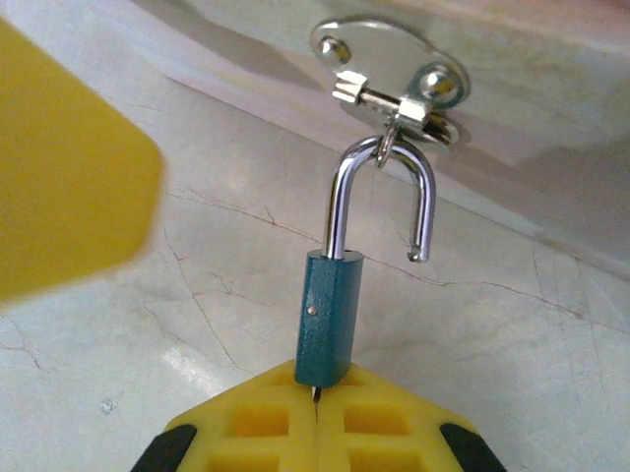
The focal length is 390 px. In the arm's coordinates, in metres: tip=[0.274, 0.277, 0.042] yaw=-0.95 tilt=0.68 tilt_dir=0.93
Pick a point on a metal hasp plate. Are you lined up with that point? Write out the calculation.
Metal hasp plate: pixel (389, 59)
Going straight down, the gripper lands at: (340, 365)
Offset right in the picture ≈ 0.023 m
Offset up in the picture ≈ 0.051 m
Picture right, in the arm's axes = (cos(yaw), sin(yaw)) = (cos(-0.95), sin(-0.95)) = (0.582, -0.813)
Picture up, in the arm's axes = (-sin(yaw), cos(yaw)) = (0.813, 0.582)
Move = offset right × picture right + offset up × picture up = 0.023 × (0.582, -0.813) + 0.051 × (0.813, 0.582) = (0.055, 0.011) m
New position = tip + move = (0.274, 0.277) + (0.055, 0.011) = (0.329, 0.288) m
Length of the move = √(0.055² + 0.011²) = 0.056 m
Lined up (within 0.02 m)? 0.056 ≥ 0.02, so no
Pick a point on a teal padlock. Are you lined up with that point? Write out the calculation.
Teal padlock: pixel (330, 315)
Going straight down, the gripper lands at: (340, 365)
Offset right in the picture ≈ 0.009 m, after correcting for the viewing angle (in raw pixels, the point is left of the landing spot)
Offset up in the picture ≈ 0.017 m
Picture right, in the arm's axes = (cos(yaw), sin(yaw)) = (cos(-0.95), sin(-0.95)) = (0.582, -0.813)
Picture up, in the arm's axes = (-sin(yaw), cos(yaw)) = (0.813, 0.582)
Move = offset right × picture right + offset up × picture up = 0.009 × (0.582, -0.813) + 0.017 × (0.813, 0.582) = (0.019, 0.003) m
New position = tip + move = (0.274, 0.277) + (0.019, 0.003) = (0.293, 0.280) m
Length of the move = √(0.019² + 0.003²) = 0.019 m
Lined up (within 0.02 m)? 0.019 < 0.02, so yes
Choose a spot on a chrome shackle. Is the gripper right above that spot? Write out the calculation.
Chrome shackle: pixel (345, 197)
Going straight down, the gripper lands at: (340, 365)
Offset right in the picture ≈ 0.013 m
Offset up in the picture ≈ 0.037 m
Picture right, in the arm's axes = (cos(yaw), sin(yaw)) = (cos(-0.95), sin(-0.95)) = (0.582, -0.813)
Picture up, in the arm's axes = (-sin(yaw), cos(yaw)) = (0.813, 0.582)
Move = offset right × picture right + offset up × picture up = 0.013 × (0.582, -0.813) + 0.037 × (0.813, 0.582) = (0.038, 0.011) m
New position = tip + move = (0.274, 0.277) + (0.038, 0.011) = (0.312, 0.288) m
Length of the move = √(0.038² + 0.011²) = 0.040 m
Lined up (within 0.02 m)? 0.040 ≥ 0.02, so no
